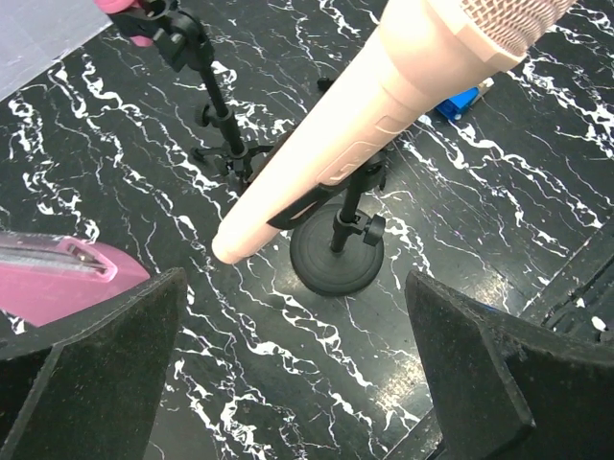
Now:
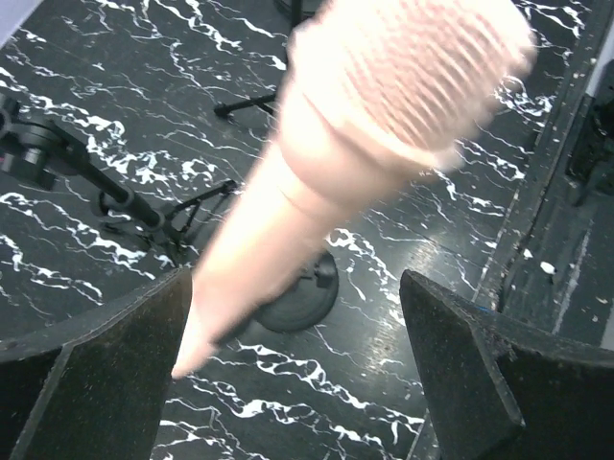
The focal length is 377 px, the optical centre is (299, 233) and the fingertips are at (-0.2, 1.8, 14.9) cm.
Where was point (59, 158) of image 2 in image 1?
[193, 48]
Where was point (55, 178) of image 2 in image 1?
[184, 65]
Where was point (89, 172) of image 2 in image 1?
[208, 74]
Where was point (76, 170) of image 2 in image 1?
[200, 65]
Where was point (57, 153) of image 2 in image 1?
[192, 43]
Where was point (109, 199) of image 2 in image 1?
[212, 111]
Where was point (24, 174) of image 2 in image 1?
[165, 51]
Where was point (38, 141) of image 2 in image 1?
[185, 27]
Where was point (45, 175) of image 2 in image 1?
[179, 58]
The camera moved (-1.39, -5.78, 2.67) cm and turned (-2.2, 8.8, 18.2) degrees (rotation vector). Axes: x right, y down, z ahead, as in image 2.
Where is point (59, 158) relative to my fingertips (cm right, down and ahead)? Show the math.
In image 1: (193, 48)
Lens distortion: small
With the camera's turn undone = (193, 48) rotated by (2.2, -8.8, -18.2) degrees = (64, 72)
Disparity in y = 72 - 158 = -86 px
Pixels from centre = 72 - 233 = -161 px
Depth = (focal length * move down - pixels from centre * move ahead) / disparity = (377 * (-5.78) - (-161) * 2.67) / (-86) = (-2179.06 - (-429.87)) / (-86) = -1749.19 / (-86) = 20.3 cm
Right of the camera ≈ -13.1 cm
Down from the camera ≈ -4.1 cm
From the fingertips = (right, down, depth) - fingertips = (-13.1, -4.1, 20.3) - (-0.2, 1.8, 14.9) = (-12.9, -5.9, 5.4) cm
Is that point where the fingertips would close? no
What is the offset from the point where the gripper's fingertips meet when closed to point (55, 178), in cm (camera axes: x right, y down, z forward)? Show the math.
In image 1: (184, 65)
Lens distortion: small
With the camera's turn undone = (184, 65) rotated by (2.2, -8.8, -18.2) degrees = (60, 93)
Disparity in y = 93 - 178 = -85 px
Pixels from centre = 93 - 233 = -140 px
Depth = (focal length * move down - pixels from centre * move ahead) / disparity = (377 * (-5.78) - (-140) * 2.67) / (-85) = (-2179.06 - (-373.8)) / (-85) = -1805.26 / (-85) = 21.2 cm
Right of the camera ≈ -13.9 cm
Down from the camera ≈ -3.1 cm
From the fingertips = (right, down, depth) - fingertips = (-13.9, -3.1, 21.2) - (-0.2, 1.8, 14.9) = (-13.7, -4.9, 6.3) cm
Is that point where the fingertips would close? no
